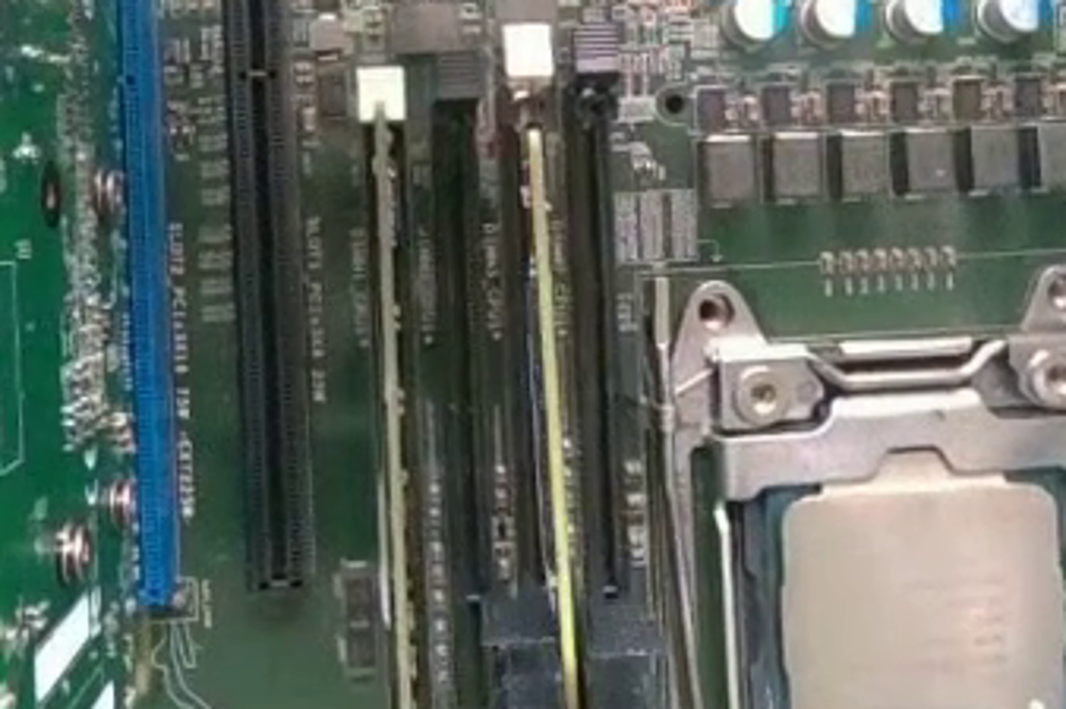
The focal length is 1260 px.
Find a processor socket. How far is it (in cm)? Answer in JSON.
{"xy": [919, 581], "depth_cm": 18.8}
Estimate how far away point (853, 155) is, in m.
0.19
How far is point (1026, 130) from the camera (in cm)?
19.5
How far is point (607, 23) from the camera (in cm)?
17.7
